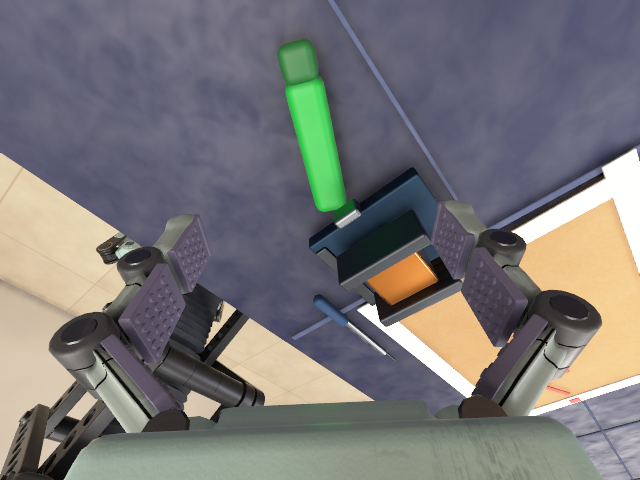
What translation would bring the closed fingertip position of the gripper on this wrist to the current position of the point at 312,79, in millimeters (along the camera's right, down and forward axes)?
(-6, -124, 101)

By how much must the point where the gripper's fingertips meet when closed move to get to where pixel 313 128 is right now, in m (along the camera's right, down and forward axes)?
(-0.006, -0.092, 0.122)

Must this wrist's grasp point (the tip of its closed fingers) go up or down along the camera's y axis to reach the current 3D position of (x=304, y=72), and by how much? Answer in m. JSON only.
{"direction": "up", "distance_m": 0.126}

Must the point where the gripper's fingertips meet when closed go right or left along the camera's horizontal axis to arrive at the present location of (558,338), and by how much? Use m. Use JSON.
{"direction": "right", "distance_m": 0.063}

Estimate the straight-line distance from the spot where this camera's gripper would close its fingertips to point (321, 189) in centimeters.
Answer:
16.3

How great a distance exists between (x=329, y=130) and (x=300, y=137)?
0.027 metres

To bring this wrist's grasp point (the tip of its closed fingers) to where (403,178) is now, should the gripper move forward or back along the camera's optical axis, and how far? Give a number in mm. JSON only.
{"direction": "forward", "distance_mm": 155}

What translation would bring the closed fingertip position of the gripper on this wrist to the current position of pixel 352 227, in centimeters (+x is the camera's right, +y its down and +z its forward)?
(3.5, -0.7, 17.9)

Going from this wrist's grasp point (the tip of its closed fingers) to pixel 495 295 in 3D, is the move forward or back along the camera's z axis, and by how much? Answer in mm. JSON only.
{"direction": "back", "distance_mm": 47}

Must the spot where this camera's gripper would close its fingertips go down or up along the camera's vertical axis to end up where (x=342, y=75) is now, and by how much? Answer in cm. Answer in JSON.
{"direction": "up", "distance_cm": 13.8}

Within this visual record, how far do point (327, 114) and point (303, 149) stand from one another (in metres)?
0.037

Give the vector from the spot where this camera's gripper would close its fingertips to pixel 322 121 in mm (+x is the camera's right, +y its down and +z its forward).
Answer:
(2, -97, 119)

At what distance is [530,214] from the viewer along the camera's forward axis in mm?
349

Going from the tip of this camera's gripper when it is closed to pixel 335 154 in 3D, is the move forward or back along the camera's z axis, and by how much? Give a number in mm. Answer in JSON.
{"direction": "forward", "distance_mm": 140}

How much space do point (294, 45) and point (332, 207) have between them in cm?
14.5

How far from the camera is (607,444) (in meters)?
0.758

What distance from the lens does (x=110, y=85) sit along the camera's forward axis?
263mm

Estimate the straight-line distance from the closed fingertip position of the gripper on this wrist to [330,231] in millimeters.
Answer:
185

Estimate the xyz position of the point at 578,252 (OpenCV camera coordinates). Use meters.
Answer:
(0.325, 0.016, 0.373)

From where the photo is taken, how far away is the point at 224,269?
1.282ft
